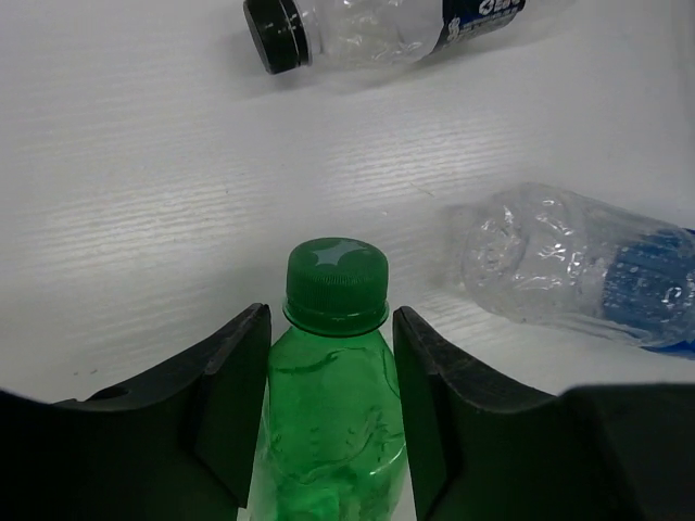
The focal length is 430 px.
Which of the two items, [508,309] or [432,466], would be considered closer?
[432,466]

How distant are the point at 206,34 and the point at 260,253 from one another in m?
0.10

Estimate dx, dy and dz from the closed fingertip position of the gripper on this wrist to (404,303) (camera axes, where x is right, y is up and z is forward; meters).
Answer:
(0.033, -0.002, 0.067)

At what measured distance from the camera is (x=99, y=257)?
187 millimetres

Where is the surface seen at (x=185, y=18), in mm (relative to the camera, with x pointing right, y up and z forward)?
(-74, 111, 189)

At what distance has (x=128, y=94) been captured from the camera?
18.6cm

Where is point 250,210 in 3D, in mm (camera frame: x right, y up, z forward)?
(-47, 27, 199)

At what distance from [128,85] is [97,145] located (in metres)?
0.03

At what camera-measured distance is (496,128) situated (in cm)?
22.1

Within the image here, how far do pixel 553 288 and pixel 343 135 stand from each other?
118 millimetres

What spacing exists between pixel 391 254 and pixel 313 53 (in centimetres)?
9.8

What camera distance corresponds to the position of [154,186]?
0.19m

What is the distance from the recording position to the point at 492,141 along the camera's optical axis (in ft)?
0.73

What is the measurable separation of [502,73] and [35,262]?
24.1 centimetres

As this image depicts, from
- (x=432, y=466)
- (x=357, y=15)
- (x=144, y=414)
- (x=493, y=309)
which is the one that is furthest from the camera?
(x=493, y=309)

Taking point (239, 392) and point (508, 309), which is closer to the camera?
point (239, 392)

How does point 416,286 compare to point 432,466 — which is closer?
point 432,466

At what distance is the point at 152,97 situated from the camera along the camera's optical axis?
188 mm

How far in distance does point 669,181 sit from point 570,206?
117 mm

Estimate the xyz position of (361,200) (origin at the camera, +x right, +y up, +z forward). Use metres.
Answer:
(0.005, 0.033, 0.209)

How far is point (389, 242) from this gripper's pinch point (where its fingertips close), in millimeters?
74

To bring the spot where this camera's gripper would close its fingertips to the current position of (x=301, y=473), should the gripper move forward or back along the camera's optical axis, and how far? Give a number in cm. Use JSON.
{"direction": "back", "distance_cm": 2.3}

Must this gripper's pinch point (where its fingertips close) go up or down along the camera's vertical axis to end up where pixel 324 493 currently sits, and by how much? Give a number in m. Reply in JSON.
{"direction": "down", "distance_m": 0.052}

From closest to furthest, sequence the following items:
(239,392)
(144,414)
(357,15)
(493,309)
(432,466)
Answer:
(144,414), (432,466), (239,392), (357,15), (493,309)

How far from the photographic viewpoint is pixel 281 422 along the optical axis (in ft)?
0.41

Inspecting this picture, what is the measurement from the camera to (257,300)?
0.662 ft

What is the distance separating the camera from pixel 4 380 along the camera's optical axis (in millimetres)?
182
